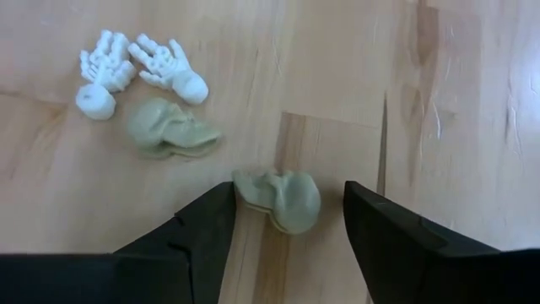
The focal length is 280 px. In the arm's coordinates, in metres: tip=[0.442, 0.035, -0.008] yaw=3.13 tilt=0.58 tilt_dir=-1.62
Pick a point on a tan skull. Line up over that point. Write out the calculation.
Tan skull: at (280, 198)
Where the gripper would land: (294, 196)
Offset right in the picture: about -0.006 m
Offset up in the picture: about -0.002 m
Picture right, in the arm's axes = (cos(yaw), sin(yaw)) = (cos(3.13), sin(3.13)) = (-1.000, 0.012)
Picture up, in the arm's axes = (-sin(yaw), cos(yaw)) = (-0.012, -1.000)
Move = offset right * picture right + offset up * picture up = -0.006 * (-1.000, 0.012) + (-0.002) * (-0.012, -1.000) = (0.006, 0.002) m
New position = tip + move = (0.442, 0.035) + (0.006, 0.002) = (0.448, 0.037) m
Length of the move = sqrt(0.006^2 + 0.002^2) = 0.006 m
Lined up already (within 0.02 m)? 0.006 < 0.02, so yes
